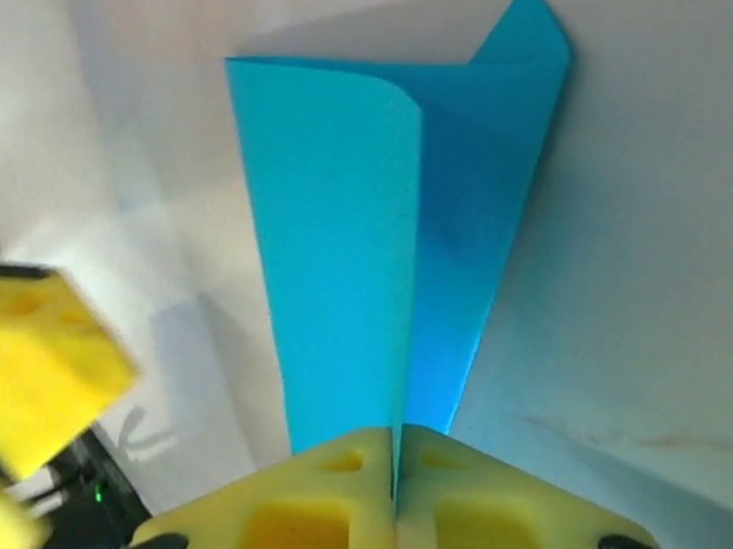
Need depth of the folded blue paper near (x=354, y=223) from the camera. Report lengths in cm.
11.0 cm.
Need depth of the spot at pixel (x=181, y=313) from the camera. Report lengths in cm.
23.2 cm.
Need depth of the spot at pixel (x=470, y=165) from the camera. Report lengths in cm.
8.3 cm.
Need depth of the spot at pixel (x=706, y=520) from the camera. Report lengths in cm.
8.3 cm.
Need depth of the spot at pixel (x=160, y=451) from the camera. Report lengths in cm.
33.9 cm.
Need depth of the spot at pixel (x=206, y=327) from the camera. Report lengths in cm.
21.5 cm.
